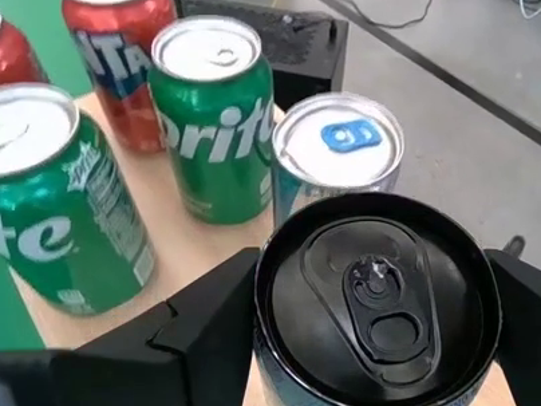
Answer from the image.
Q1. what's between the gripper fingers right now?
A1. a can with a black top

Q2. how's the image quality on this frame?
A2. It's evenly lit and clear enough to make things out, though a bit soft and low-res.

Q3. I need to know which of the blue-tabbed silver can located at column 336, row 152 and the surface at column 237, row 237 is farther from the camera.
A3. surface at column 237, row 237

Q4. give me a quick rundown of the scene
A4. Several drink cans stand on a light wood-coloured surface, including green Sprite cans, red cans and one with a blue tab. A black gripper is in the foreground around a black-topped can. Behind them are a grey floor, a black box-like object and some cable, with a green area on the left.

